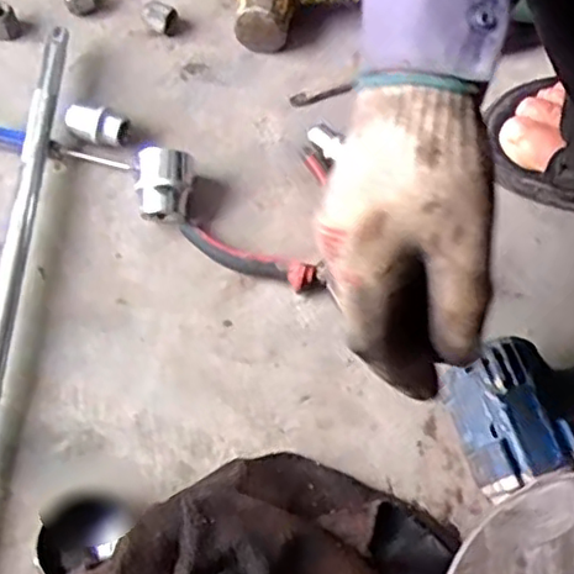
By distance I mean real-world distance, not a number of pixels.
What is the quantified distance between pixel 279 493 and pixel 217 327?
0.404ft

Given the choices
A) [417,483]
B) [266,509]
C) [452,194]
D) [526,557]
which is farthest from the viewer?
[417,483]

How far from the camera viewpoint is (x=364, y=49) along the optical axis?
356 millimetres

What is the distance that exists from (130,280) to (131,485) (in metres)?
0.14

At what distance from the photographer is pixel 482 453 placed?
16.97 inches

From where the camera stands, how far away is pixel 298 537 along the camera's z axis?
0.41 m

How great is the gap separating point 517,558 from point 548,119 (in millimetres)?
319

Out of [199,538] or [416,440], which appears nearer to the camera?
[199,538]

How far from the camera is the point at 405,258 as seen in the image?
325mm

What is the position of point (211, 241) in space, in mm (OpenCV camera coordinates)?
(-52, -31, 513)

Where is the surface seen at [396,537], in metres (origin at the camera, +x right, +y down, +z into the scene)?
(0.065, 0.147, 0.435)

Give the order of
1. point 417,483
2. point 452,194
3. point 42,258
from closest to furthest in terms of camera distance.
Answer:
point 452,194
point 417,483
point 42,258

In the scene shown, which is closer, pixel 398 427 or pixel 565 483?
pixel 565 483

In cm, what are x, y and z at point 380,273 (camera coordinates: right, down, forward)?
(4.1, -0.6, 32.6)

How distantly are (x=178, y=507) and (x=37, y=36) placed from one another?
38.8cm

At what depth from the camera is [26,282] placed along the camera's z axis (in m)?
0.51

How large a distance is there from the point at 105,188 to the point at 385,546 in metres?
0.31

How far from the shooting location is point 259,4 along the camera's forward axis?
1.846 ft

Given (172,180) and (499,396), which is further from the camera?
(172,180)

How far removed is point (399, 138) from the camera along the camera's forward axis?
326mm

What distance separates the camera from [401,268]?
326mm

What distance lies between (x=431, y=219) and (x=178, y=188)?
0.24 metres

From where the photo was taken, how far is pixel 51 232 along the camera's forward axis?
0.52m
